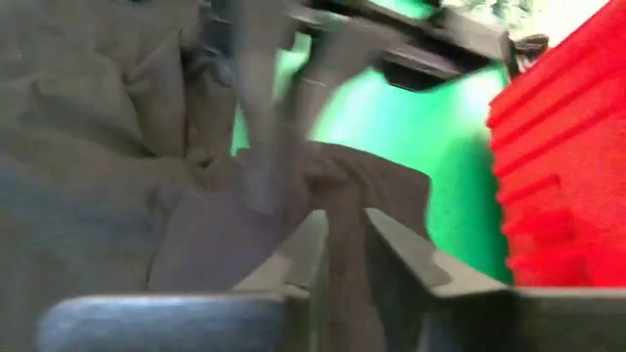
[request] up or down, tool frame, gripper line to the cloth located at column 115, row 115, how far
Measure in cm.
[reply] Up by 1.4cm
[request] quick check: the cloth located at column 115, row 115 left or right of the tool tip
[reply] Left
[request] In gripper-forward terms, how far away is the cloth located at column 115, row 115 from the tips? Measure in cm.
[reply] 15.1cm
